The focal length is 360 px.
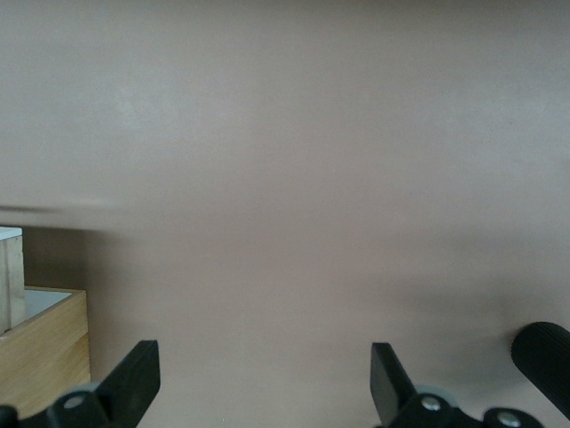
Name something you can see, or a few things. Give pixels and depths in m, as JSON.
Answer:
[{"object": "box", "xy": [38, 352], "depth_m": 0.503}]

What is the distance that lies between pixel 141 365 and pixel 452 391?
2.016ft

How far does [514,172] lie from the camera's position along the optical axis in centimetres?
52.4

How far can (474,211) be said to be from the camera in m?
0.54

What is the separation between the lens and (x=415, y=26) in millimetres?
501

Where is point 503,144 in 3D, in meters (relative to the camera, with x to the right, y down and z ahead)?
(0.319, -0.101, 0.519)

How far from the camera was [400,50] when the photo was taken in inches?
19.99

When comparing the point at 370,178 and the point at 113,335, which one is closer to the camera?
the point at 370,178

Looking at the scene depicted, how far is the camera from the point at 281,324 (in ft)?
1.94

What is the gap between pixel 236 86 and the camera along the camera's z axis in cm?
53.3

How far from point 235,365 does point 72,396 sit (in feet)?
1.77

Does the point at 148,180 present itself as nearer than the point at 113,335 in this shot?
Yes

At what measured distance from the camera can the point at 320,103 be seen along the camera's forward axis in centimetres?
52.8

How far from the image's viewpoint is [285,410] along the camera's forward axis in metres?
0.62

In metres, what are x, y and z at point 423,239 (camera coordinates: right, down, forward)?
(0.213, 0.039, 0.551)

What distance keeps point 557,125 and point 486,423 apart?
0.56m

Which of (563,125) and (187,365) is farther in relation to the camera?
(187,365)

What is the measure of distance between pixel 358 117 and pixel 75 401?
1.624 ft
